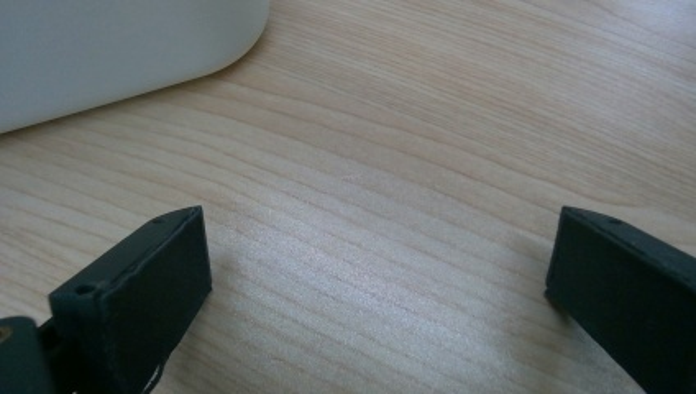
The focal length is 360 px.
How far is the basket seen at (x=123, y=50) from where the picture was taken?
10.6 cm, roughly.

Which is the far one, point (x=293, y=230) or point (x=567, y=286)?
It's point (x=293, y=230).

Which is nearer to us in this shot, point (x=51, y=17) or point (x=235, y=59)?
Point (x=51, y=17), it seems.

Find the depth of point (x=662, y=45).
The camera is 13.8 cm from point (x=662, y=45).

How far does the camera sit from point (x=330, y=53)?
Approximately 13.8 cm.

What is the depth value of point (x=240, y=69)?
Looks like 13.4 cm.

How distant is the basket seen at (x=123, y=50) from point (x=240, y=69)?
Close to 3.9 cm.

